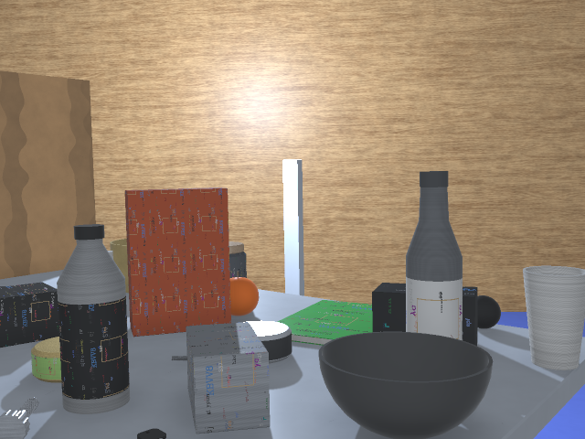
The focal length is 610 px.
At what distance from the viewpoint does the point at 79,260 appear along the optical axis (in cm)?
59.7

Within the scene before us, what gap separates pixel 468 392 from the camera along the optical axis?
0.504 meters

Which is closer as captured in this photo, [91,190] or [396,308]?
[396,308]

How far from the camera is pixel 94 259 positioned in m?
0.599

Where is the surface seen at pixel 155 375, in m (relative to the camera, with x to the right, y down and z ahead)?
(-0.160, 0.182, 0.710)

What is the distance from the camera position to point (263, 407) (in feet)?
1.844

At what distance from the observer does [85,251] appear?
60.0 cm

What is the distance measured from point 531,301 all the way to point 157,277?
497 mm

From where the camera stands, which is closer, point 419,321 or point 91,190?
point 419,321

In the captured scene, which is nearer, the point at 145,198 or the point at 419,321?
the point at 419,321

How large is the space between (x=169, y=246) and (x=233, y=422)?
0.379m

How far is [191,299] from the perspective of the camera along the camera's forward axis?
0.900 m

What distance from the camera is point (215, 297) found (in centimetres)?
91.2

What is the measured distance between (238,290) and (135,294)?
171mm

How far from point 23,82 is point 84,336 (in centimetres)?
101.7

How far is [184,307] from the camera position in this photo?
0.897m

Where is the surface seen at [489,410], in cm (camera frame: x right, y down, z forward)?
(19.0, 18.5, 60.5)
